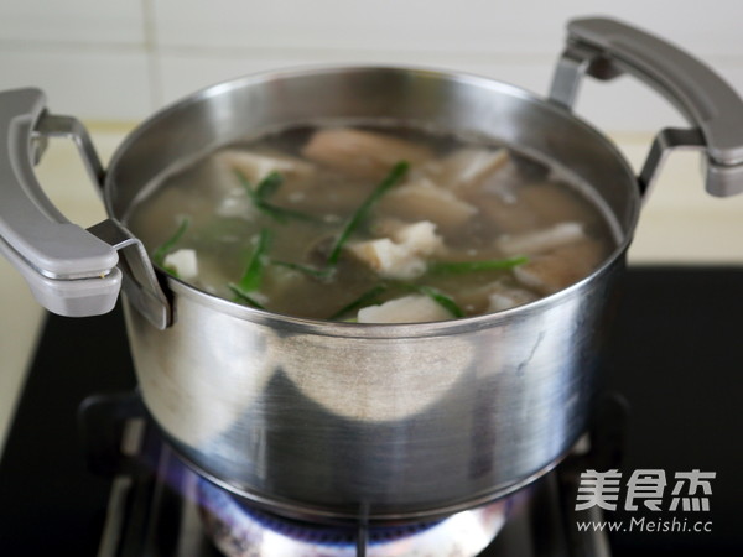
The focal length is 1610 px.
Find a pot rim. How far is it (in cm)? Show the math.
Position in the image: (378, 328)
Edge pixels: (103, 187), (630, 232)
Size in the image = √((630 - 103)² + (232 - 187)²) = 529 px
True size ≈ 19.5 cm
Depth = focal length × true size / size in the image = 1610 × 19.5 / 529 = 59.3 cm
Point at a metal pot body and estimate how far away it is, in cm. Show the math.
Position in the image: (373, 376)
Edge pixels: (139, 369), (614, 276)
Size in the image = √((614 - 139)² + (369 - 276)²) = 484 px
True size ≈ 19.1 cm
Depth = focal length × true size / size in the image = 1610 × 19.1 / 484 = 63.5 cm
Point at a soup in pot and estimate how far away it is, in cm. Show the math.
Position in the image: (373, 223)
Edge pixels: (128, 219), (611, 230)
Size in the image = √((611 - 128)² + (230 - 219)²) = 483 px
True size ≈ 22.3 cm
Depth = focal length × true size / size in the image = 1610 × 22.3 / 483 = 74.3 cm
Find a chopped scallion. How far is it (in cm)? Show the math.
Position in the image: (367, 208)
Edge pixels: (327, 261), (404, 161)
Size in the image = √((404 - 327)² + (261 - 161)²) = 126 px
True size ≈ 6.0 cm
Depth = focal length × true size / size in the image = 1610 × 6.0 / 126 = 76.7 cm
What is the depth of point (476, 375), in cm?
61.1
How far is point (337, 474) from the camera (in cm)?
63.2
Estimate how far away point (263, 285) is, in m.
0.692
